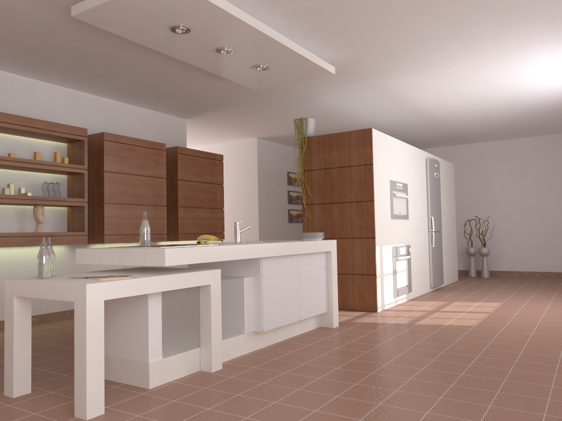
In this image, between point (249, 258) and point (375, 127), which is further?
point (375, 127)

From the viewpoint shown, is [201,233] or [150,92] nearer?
[150,92]

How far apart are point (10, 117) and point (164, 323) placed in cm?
276

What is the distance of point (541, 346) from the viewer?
358 centimetres

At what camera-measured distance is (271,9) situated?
3.54 meters

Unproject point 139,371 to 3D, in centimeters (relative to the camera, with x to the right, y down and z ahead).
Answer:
(-82, 93, 281)

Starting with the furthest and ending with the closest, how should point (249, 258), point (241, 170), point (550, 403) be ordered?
point (241, 170)
point (249, 258)
point (550, 403)

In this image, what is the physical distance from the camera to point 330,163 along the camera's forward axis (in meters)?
5.57

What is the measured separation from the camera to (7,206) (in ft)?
15.2

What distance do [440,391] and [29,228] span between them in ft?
13.4

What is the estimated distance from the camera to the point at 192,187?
6342 millimetres

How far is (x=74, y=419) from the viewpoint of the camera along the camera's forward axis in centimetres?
234

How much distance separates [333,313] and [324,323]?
135 millimetres

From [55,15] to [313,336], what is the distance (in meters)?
3.18

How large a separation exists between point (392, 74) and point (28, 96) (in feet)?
12.2

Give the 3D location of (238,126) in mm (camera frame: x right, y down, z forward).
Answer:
(-642, -1272, 7347)

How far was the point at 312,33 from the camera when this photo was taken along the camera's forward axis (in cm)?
398

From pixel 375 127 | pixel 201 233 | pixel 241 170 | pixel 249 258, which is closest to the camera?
pixel 249 258

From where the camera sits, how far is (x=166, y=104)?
19.9ft

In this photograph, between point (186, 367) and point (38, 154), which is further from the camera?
point (38, 154)

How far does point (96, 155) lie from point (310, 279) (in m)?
2.78

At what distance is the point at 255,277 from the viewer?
362 centimetres

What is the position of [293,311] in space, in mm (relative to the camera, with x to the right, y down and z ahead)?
(99, 815, 3919)
